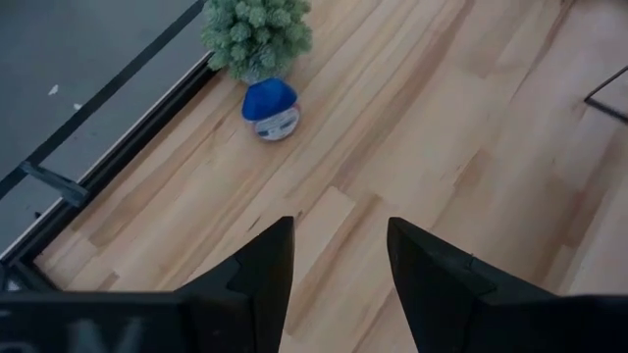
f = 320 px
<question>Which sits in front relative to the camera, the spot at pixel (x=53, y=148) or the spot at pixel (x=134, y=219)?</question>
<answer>spot at pixel (x=134, y=219)</answer>
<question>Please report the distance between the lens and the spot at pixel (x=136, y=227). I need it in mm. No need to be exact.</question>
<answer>418</answer>
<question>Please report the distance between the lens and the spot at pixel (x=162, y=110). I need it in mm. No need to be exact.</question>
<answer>462</answer>
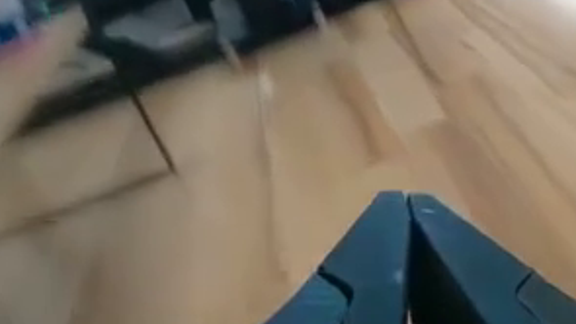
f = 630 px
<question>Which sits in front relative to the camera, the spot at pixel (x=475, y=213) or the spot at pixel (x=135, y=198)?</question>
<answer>spot at pixel (x=475, y=213)</answer>
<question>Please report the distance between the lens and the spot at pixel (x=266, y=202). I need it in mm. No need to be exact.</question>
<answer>440</answer>
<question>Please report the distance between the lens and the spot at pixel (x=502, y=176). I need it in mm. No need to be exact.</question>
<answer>361</answer>
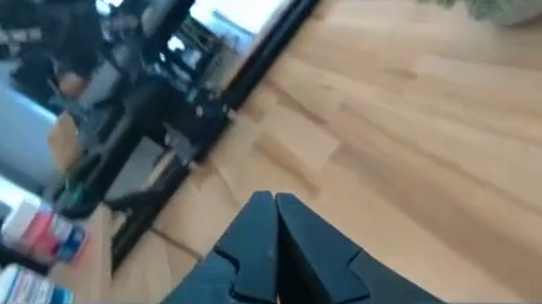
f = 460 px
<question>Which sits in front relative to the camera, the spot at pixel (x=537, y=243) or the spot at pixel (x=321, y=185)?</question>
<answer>spot at pixel (x=537, y=243)</answer>
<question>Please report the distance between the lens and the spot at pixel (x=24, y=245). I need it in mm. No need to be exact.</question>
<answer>428</answer>
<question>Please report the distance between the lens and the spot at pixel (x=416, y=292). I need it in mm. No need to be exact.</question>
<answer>64</answer>
